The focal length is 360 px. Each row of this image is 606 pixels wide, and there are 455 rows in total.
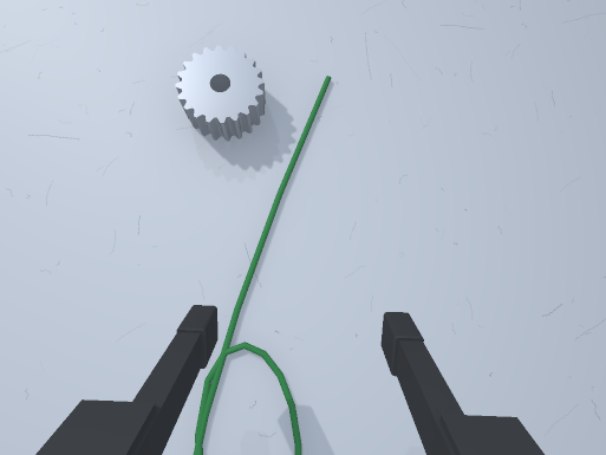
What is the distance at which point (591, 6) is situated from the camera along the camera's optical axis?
0.239 meters

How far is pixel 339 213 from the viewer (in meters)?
0.199

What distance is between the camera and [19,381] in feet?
0.562

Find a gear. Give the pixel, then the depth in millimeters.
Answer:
(226, 105), 185 millimeters

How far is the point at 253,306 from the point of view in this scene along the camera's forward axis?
0.609 feet

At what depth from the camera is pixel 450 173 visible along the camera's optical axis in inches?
8.18

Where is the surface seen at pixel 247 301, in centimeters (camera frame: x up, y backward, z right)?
(-3.8, -18.6, -2.9)

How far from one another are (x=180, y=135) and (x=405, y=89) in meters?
0.135

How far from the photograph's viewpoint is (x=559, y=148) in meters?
0.216

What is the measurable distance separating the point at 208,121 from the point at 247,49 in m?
0.065

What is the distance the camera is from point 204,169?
0.653ft

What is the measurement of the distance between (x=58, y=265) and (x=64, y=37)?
13.6 centimetres

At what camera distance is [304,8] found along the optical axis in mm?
225

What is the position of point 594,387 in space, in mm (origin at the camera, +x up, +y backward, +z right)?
(-81, -188, 147)
